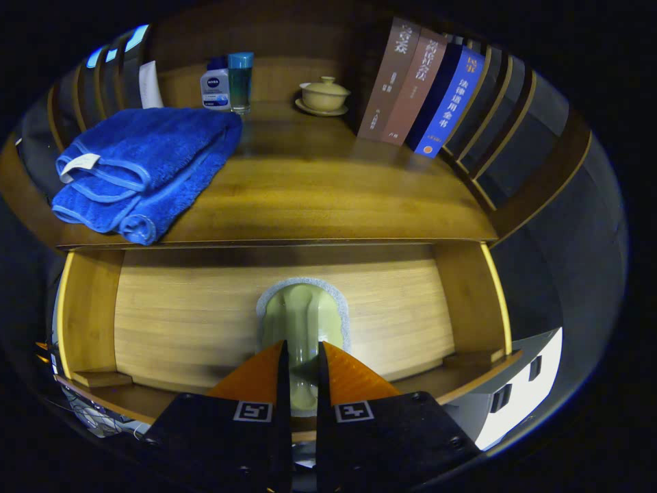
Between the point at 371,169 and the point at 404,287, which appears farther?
the point at 404,287

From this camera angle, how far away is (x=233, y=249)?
0.282m

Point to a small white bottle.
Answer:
(214,85)

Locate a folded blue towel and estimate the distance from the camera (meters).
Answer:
(144, 165), 0.116 meters

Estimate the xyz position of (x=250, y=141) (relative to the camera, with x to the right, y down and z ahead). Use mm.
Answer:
(-95, -156, 245)

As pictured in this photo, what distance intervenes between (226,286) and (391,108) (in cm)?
34.7

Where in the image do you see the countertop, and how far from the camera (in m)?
(313,192), 0.210 m

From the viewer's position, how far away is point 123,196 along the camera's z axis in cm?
11.9

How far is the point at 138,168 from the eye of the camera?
4.50 inches

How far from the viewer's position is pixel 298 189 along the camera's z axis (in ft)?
0.683

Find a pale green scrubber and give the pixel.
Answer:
[301, 308]

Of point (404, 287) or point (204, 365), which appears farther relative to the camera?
point (404, 287)

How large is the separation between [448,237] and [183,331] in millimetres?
330

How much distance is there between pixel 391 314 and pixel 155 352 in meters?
0.321

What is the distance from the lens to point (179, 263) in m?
0.252

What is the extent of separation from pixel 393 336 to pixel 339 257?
14.7cm

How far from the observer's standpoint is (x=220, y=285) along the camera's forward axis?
0.834 feet

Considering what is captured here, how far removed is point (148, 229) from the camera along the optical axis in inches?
4.81

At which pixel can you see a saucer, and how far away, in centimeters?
(321,112), 29.9 centimeters

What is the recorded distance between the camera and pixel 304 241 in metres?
0.180

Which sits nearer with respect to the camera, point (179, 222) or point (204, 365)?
point (179, 222)

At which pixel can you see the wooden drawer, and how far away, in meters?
(184,322), 0.219 meters

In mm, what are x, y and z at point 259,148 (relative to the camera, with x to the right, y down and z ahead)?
(-80, -138, 238)
